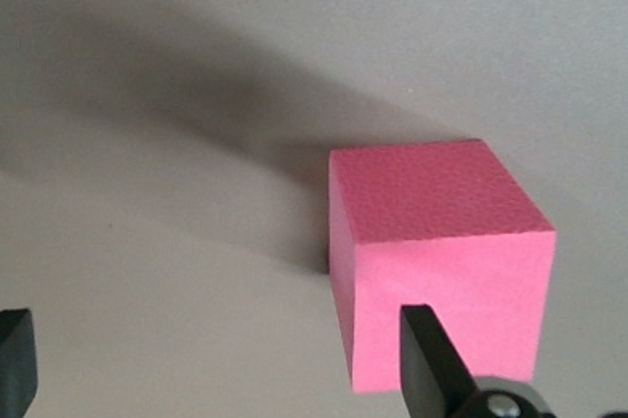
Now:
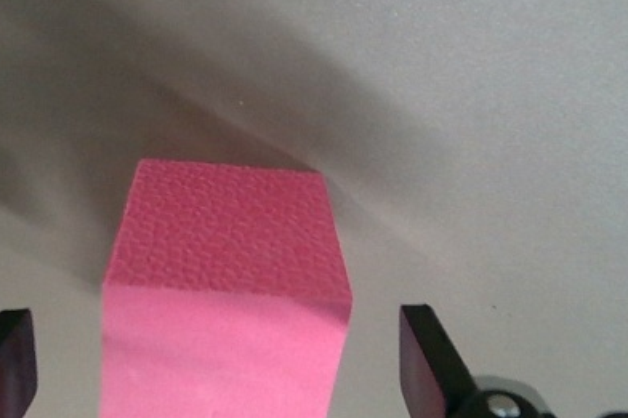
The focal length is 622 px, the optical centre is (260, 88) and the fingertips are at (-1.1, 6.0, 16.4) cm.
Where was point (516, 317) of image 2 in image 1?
out of view
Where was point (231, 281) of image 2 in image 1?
[453, 228]
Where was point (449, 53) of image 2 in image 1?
[581, 21]
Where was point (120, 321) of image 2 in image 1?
[370, 273]
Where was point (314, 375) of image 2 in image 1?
[527, 300]
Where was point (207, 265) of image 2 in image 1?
[428, 220]
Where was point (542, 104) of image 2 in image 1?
out of view
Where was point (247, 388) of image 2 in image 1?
[473, 317]
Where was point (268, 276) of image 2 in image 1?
[480, 221]
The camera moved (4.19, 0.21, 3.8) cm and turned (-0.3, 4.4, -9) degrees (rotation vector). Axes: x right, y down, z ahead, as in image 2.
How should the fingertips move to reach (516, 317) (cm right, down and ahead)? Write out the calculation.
Same point in image 1: out of view, so can't triangulate
Depth ≈ 23.4 cm
Right of the camera = (x − centre x) × depth ÷ focal length = (516 − 260) × 23.4 ÷ 622 = 9.6 cm
Down from the camera = (y − centre y) × depth ÷ focal length = (317 − 88) × 23.4 ÷ 622 = 8.6 cm
Offset = (right, down, depth) − fingertips = (9.6, 8.6, 23.4) − (-1.1, 6.0, 16.4) = (10.7, 2.6, 7.0) cm
Is that point where the fingertips would close? no
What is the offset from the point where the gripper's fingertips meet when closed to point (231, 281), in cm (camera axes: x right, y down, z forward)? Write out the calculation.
Same point in image 1: (453, 228)
Lens distortion: small
Corrected for the turn = (453, 228) rotated by (0.3, -4.4, 9) degrees = (378, 246)
Disparity in x = 378 − 231 = 147 px
Pixels from centre = 378 − 260 = 118 px
Depth = (focal length × move right − pixels from centre × move ahead) ÷ disparity = (622 × 4.19 − 118 × 3.8) ÷ 147 = (2606.18 − 448.4) ÷ 147 = 2157.78 ÷ 147 = 14.7 cm
Right of the camera = (x − centre x) × depth ÷ focal length = (231 − 260) × 14.7 ÷ 622 = -0.7 cm
Down from the camera = (y − centre y) × depth ÷ focal length = (281 − 88) × 14.7 ÷ 622 = 4.6 cm
Offset = (right, down, depth) − fingertips = (-0.7, 4.6, 14.7) − (-1.1, 6.0, 16.4) = (0.4, -1.4, -1.7) cm
Is that point where the fingertips would close? maybe
